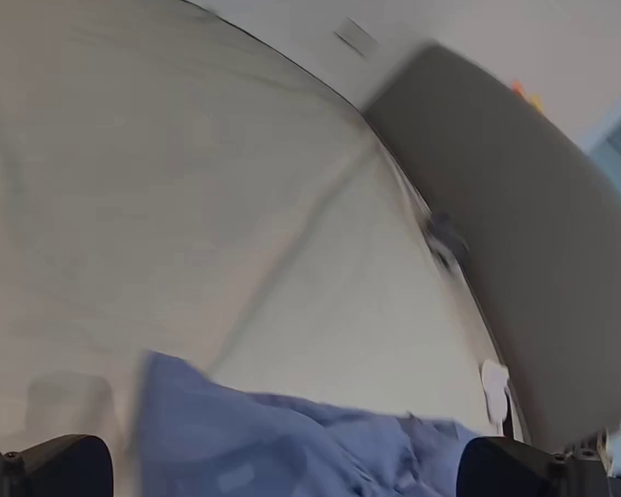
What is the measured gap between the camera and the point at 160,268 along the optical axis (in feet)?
0.727

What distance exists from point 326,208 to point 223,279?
0.820 ft

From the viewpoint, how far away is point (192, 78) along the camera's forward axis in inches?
18.44

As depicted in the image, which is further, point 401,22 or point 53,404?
point 401,22

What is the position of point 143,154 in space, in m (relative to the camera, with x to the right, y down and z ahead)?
(-0.168, -0.101, 0.283)

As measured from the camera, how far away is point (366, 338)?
346 mm

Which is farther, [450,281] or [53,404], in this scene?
[450,281]

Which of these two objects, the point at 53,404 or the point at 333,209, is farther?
the point at 333,209

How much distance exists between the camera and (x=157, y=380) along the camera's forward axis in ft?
0.531

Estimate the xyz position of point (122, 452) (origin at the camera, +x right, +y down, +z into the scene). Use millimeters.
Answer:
(-104, 111, 126)

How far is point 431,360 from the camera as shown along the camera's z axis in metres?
0.420

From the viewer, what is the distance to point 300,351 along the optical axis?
26.8cm

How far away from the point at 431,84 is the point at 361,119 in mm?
328

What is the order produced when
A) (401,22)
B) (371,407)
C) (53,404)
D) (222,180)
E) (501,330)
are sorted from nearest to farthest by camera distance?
(53,404) → (371,407) → (222,180) → (501,330) → (401,22)

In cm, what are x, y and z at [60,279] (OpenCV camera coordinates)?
(-16.3, 1.5, 16.0)

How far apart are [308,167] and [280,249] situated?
9.27 inches

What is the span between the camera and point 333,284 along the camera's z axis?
0.364 metres

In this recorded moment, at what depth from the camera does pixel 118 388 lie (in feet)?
0.487

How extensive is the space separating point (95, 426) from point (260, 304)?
0.555 ft

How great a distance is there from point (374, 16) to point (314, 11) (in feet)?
0.827

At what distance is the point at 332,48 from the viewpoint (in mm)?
1182

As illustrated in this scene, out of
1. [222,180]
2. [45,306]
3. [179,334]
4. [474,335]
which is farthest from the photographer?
[474,335]

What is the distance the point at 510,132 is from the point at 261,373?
38.20 inches
